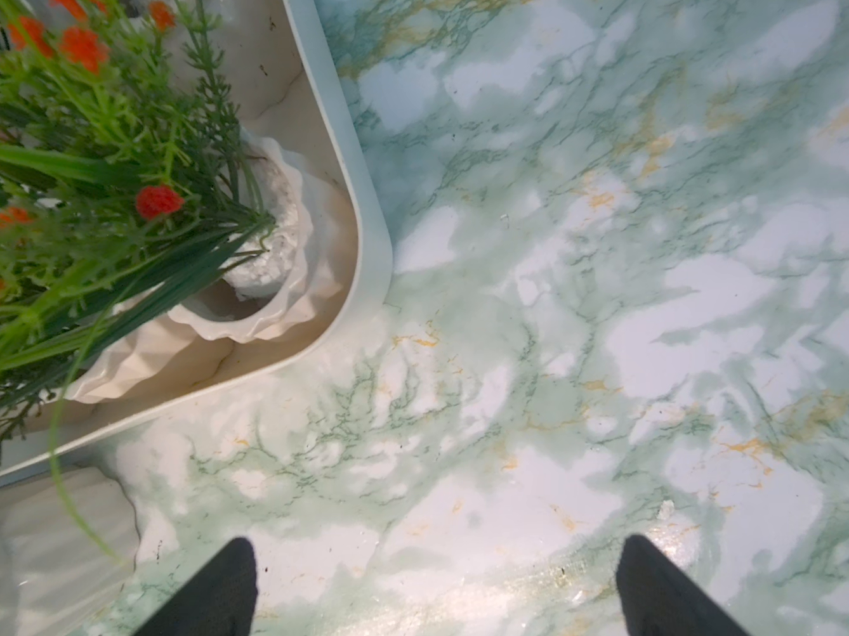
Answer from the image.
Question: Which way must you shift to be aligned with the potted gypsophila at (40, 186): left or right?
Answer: Left

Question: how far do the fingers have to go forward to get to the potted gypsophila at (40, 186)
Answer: 5.5 cm

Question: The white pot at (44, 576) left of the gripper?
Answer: Yes

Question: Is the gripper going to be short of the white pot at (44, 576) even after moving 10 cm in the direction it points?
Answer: No

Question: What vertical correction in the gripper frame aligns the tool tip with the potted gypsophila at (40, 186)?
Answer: Up by 6.7 cm

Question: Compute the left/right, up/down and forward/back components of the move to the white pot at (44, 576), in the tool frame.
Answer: Left by 19.7 cm, then down by 12.0 cm, then forward by 7.6 cm

